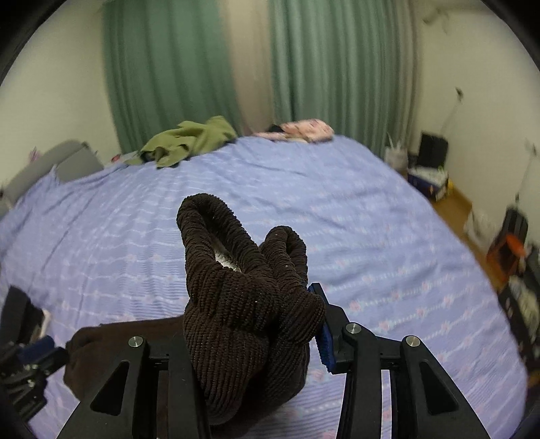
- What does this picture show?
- It shows black gripper fingers at a crumpled dark brown cloth above a bed in a bedroom.
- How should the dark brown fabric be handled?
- Grip it firmly by a bunched fold and lift it slowly so it doesn't snag or slip.
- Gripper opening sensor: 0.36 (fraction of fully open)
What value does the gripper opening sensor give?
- The gripper opening sensor reads 0.36 of fully open.
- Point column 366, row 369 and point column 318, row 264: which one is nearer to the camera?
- point column 366, row 369
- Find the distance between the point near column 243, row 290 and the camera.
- approx. 7.3 centimetres
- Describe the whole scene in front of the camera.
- A bed with a pale blue-lavender sheet fills much of the view, with green curtains behind it and some fabric bundled near its far edge. In the foreground, black gripper fingers are at a bunched-up dark brown garment or cloth. More items, hard to make out, sit along the right side of the room.
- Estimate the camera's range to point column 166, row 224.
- approx. 51.1 centimetres
